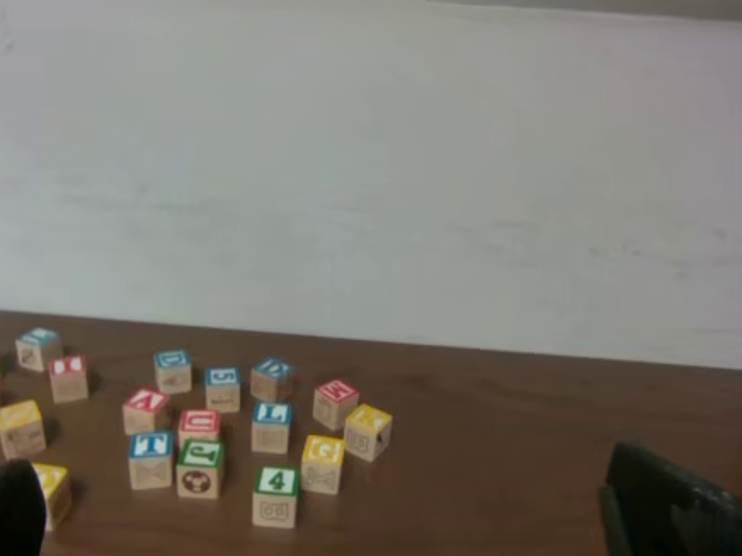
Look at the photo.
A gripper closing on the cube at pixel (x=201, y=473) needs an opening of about 3.4cm.
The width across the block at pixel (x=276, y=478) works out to 2.9cm.
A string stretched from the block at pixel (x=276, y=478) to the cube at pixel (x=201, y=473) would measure 5.5cm.
